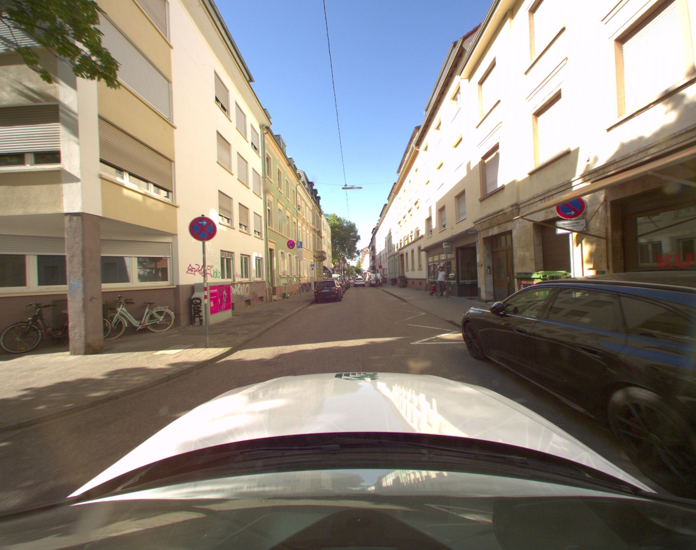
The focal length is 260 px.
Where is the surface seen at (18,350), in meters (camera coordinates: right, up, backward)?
(-7.82, -1.78, -6.09)

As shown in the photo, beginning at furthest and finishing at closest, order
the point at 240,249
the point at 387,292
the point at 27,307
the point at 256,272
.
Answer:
the point at 387,292
the point at 256,272
the point at 240,249
the point at 27,307

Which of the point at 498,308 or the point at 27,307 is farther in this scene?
the point at 27,307

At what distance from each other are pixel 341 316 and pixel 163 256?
6410 millimetres

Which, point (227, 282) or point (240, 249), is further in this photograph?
point (240, 249)

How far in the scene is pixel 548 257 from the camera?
8.19 metres

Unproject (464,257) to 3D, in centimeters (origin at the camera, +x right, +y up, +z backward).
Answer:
(912, 129, -2118)

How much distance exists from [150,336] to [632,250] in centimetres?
1237

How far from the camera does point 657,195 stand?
5139mm

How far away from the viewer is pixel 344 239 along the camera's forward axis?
261 ft

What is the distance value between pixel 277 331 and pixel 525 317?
6766 millimetres

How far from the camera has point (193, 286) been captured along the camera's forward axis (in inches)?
372

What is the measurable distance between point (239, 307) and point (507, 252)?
12.4 metres

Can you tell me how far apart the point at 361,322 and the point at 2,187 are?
9.25 metres

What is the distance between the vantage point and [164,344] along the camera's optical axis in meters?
6.35

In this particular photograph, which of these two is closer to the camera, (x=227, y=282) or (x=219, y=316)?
(x=219, y=316)

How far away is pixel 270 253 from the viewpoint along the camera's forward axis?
19.1 meters

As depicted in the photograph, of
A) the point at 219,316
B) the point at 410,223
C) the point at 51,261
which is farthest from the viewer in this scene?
the point at 410,223

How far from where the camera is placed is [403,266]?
107 feet

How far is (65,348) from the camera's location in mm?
6294

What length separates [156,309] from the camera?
8.02 meters

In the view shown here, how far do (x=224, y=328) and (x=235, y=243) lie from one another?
18.3 ft

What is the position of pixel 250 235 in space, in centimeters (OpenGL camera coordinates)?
(-583, 211, -1483)
